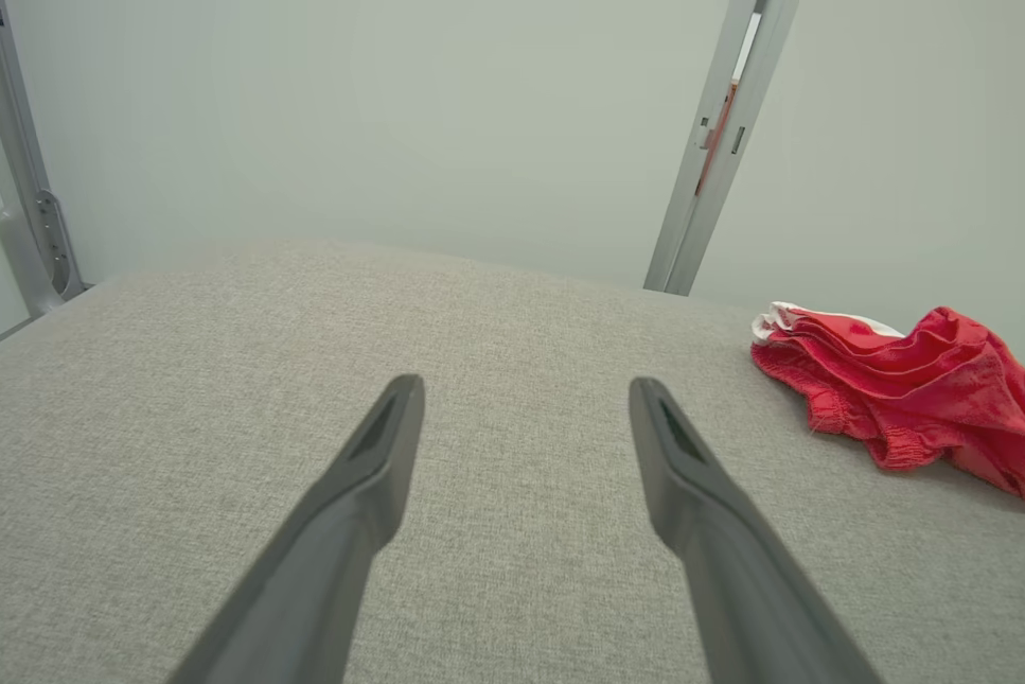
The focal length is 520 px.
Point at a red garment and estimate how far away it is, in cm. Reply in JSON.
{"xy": [928, 393], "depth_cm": 28.2}
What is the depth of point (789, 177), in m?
0.710
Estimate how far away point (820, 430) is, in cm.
31.4
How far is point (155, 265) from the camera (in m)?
0.418
